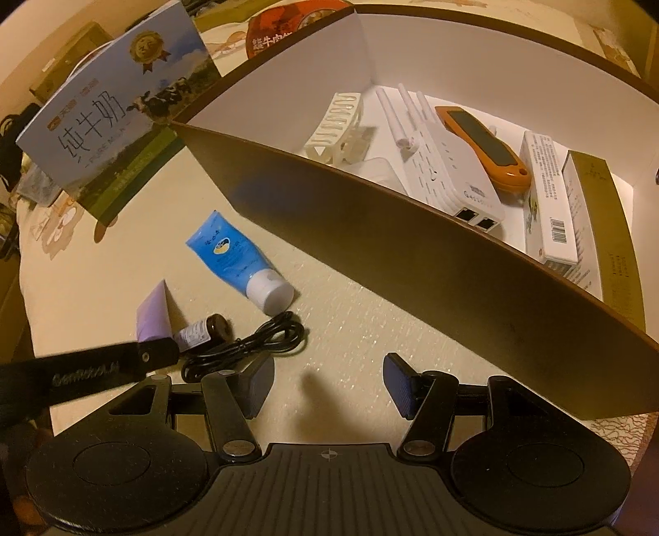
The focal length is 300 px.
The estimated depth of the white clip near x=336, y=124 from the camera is 0.239 meters.
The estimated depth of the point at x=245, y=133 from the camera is 0.238 meters.
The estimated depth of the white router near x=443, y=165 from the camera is 0.177 meters.
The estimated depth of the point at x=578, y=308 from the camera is 0.074 meters.
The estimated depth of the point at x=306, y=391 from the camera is 0.198 meters.
